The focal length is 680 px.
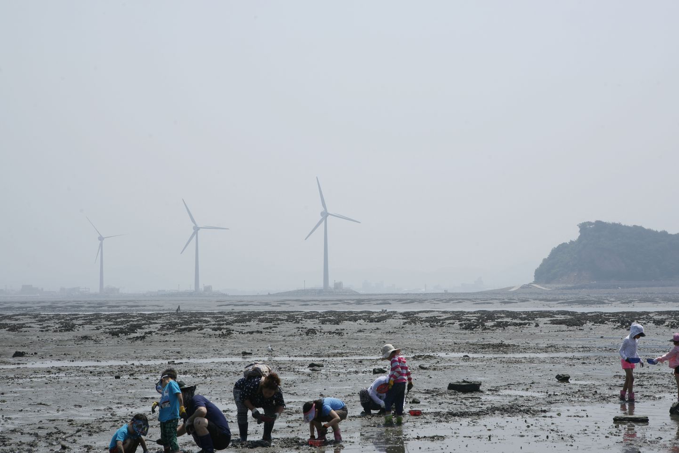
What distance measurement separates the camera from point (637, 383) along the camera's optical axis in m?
17.3

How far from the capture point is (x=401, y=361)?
13.7m

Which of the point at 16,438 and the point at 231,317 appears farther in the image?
the point at 231,317

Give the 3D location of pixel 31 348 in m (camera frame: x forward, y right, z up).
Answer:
(31.28, -14.07, -5.57)

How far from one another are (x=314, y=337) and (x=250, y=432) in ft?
78.7

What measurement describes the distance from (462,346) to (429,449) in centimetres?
2006

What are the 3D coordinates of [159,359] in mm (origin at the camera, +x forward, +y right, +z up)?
(25553, -6744, -4992)

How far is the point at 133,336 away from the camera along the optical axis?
3742 centimetres

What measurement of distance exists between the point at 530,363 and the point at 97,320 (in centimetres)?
4453

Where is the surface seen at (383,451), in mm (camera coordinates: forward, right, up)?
(10673, 702, -3548)

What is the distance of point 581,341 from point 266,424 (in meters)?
24.2

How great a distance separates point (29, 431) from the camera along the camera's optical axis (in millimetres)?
12367

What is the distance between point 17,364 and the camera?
24.2 meters

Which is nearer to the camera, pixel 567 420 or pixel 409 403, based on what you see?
pixel 567 420

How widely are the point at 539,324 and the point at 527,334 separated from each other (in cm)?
884

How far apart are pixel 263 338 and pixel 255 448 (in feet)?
83.2

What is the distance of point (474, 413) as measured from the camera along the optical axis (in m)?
13.5

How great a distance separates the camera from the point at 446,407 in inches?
567

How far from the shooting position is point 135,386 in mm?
17978

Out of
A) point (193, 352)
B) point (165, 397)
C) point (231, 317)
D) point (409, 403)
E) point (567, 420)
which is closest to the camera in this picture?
point (165, 397)

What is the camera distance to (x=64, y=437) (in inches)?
468

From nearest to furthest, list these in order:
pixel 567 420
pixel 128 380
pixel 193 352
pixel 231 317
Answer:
pixel 567 420
pixel 128 380
pixel 193 352
pixel 231 317

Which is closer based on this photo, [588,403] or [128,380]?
[588,403]
